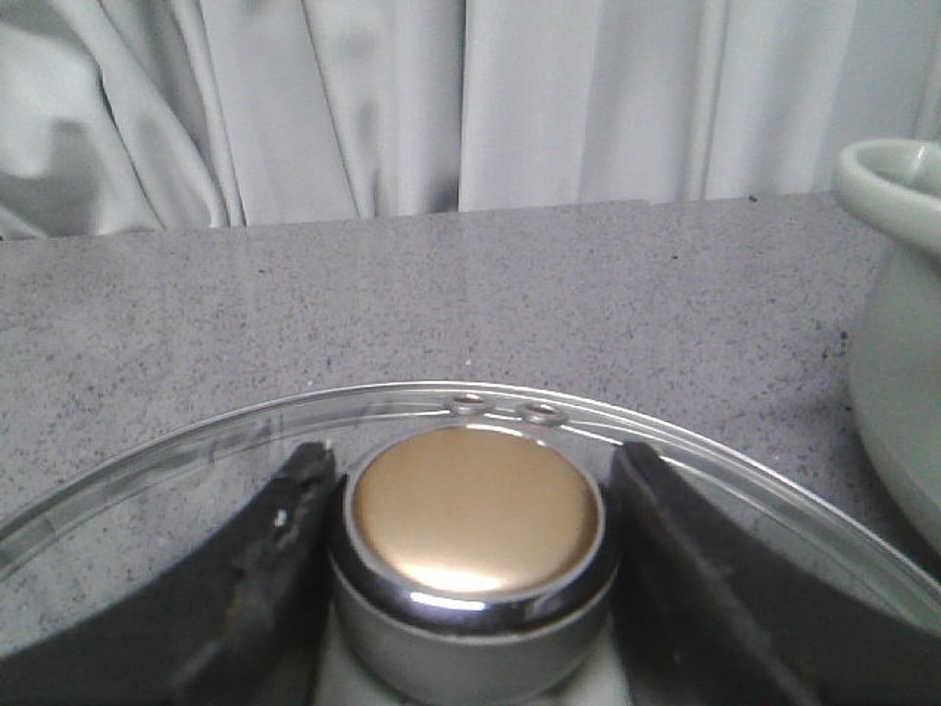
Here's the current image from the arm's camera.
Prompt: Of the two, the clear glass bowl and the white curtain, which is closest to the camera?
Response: the clear glass bowl

